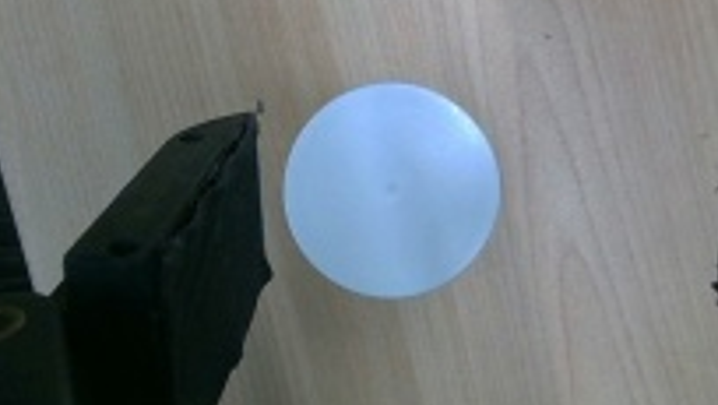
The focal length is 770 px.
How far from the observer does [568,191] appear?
19.4cm

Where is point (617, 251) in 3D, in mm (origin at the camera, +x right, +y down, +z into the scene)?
(67, 13, 196)

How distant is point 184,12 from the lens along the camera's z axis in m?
0.190

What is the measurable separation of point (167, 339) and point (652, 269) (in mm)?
155

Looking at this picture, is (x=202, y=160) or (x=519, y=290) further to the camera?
(x=519, y=290)

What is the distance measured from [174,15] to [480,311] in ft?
0.353

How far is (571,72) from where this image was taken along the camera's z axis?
0.622 feet

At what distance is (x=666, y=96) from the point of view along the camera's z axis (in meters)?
0.190

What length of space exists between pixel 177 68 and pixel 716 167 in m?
0.140

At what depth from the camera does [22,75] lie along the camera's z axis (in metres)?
0.194

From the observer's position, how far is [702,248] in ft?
0.641

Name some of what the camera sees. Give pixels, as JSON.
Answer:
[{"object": "white-capped jar", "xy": [388, 188]}]

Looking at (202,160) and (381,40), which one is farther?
(381,40)

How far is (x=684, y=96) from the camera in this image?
19.0cm

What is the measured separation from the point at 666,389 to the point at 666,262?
0.034m

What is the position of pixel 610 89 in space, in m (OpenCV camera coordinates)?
(0.065, -0.029, 0.190)

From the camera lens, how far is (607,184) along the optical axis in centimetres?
19.4
